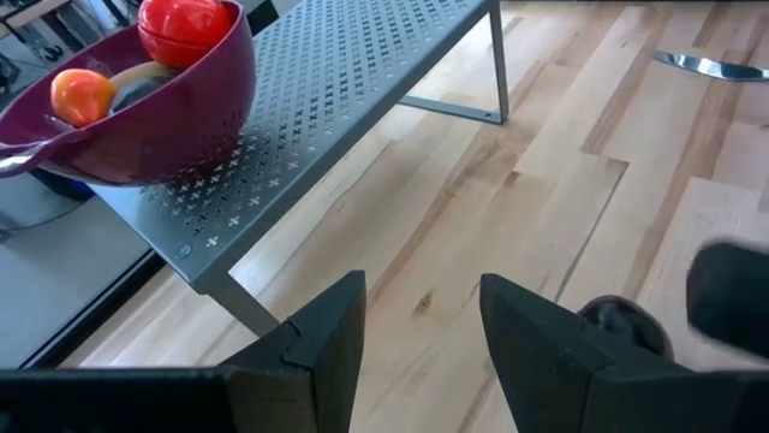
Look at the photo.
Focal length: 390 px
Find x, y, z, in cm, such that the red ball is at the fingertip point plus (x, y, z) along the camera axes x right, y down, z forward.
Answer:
[-12.9, -13.3, 11.7]
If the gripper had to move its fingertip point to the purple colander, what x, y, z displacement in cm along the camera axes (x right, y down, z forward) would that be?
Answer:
[-12.3, -5.9, 8.5]
